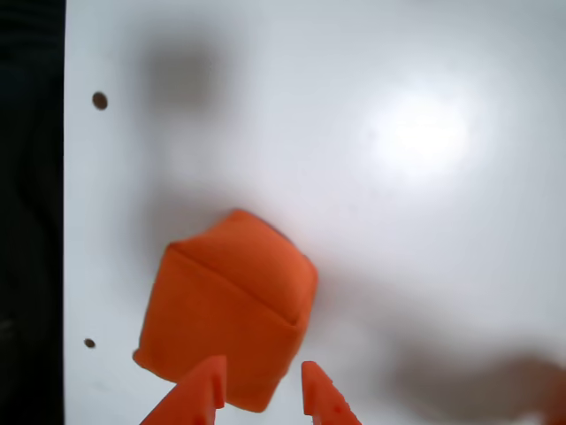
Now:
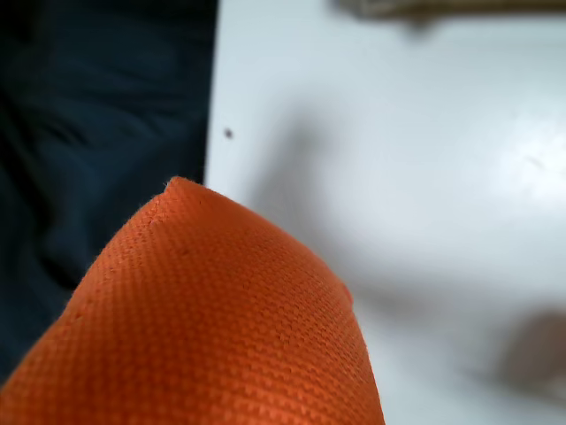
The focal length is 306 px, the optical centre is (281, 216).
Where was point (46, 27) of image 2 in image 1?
out of view
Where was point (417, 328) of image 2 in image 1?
[365, 357]
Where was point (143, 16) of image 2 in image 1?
out of view
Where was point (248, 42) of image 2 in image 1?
out of view
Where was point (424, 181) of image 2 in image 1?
[392, 193]
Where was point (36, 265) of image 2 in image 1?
out of view
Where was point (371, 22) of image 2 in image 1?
out of view
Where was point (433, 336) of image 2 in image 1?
[381, 364]
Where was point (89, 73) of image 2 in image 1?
out of view
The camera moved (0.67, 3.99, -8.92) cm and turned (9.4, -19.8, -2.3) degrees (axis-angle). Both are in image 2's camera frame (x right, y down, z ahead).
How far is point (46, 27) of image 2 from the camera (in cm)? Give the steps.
Same point in image 1: out of view, so can't triangulate
Depth ≈ 32.3 cm
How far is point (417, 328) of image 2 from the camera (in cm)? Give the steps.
Same point in image 1: (365, 357)
Lens distortion: small
With the camera's turn undone = (365, 357) rotated by (-9.4, 19.8, 2.3) degrees = (506, 466)
Disparity in y = 466 - 328 = 138 px
Pixels from centre = 466 - 216 = 250 px
Depth = (focal length · move down - pixels from centre · move ahead) / disparity = (306 · 3.99 - 250 · (-8.92)) / 138 = (1220.94 - (-2230)) / 138 = 3450.94 / 138 = 25.0 cm
